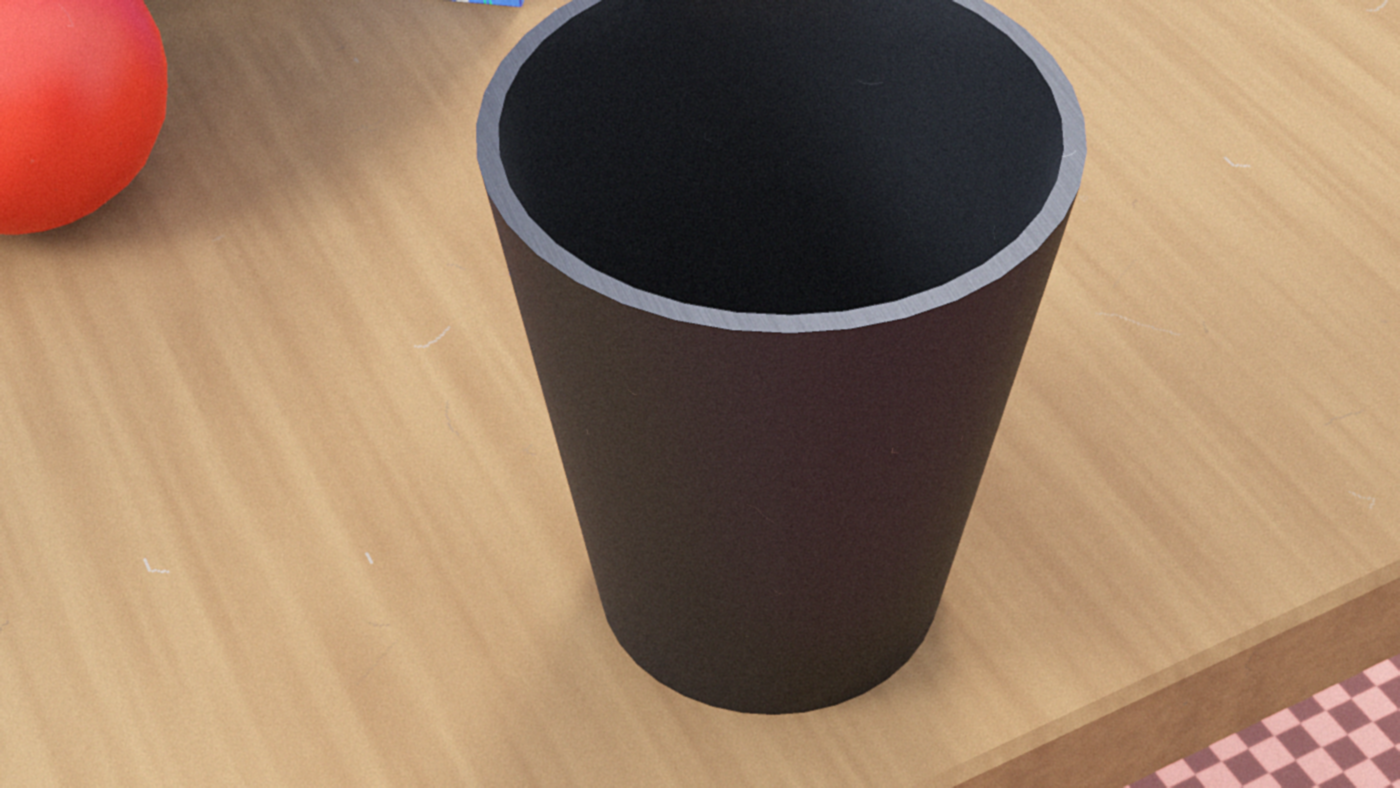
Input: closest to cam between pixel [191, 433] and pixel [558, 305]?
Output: Pixel [558, 305].
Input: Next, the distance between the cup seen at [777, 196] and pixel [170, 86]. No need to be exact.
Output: 172 millimetres.
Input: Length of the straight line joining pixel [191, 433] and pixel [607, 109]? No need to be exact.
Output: 110 millimetres.
